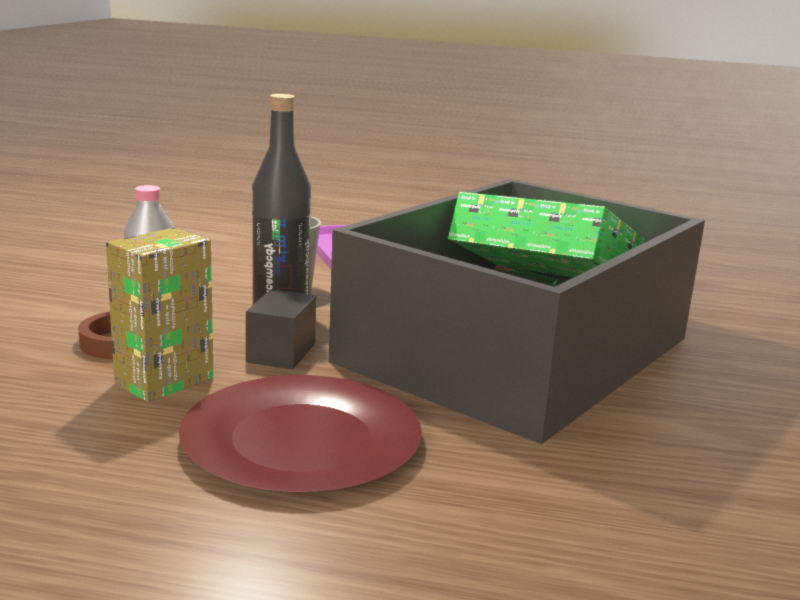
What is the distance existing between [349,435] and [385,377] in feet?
0.460

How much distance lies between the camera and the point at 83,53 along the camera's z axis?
3998mm

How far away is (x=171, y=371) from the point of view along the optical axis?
3.393 feet

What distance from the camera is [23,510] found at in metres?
0.818

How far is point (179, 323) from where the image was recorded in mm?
1025

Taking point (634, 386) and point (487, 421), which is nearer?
point (487, 421)

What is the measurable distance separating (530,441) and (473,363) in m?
0.103

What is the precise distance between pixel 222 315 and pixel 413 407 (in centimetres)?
35.8

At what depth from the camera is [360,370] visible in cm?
111.6

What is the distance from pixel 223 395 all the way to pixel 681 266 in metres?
0.601

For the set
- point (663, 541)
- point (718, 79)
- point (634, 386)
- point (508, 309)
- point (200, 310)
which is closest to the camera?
point (663, 541)

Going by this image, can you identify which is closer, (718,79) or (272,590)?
(272,590)

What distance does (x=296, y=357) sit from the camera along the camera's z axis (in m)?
1.125

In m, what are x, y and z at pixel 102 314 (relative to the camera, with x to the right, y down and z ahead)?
(-0.381, 0.019, 1.189)

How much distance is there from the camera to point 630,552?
80.7 cm

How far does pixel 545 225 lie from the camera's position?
3.841ft

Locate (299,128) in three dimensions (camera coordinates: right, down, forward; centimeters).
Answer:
(-28.3, -48.3, 261.2)
